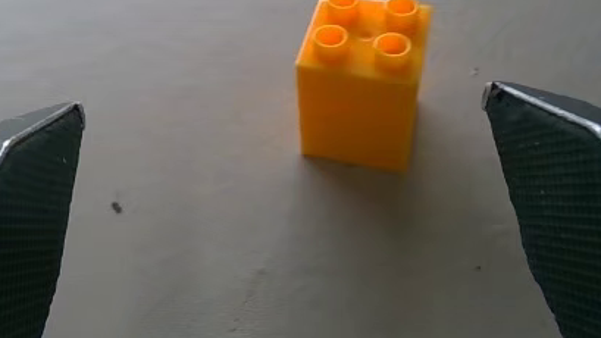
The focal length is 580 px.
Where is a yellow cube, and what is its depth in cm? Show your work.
Position in the image: (362, 80)
Edges: (295, 68), (419, 86)
Apparent size = sqrt((419 - 295)^2 + (86 - 68)^2) = 125 px
Actual size: about 2.9 cm
Distance from the camera = focal length * actual size / apparent size = 580 * 2.9 / 125 = 13.5 cm
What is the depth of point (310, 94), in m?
0.145
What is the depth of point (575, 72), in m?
0.168
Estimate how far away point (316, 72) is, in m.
0.139
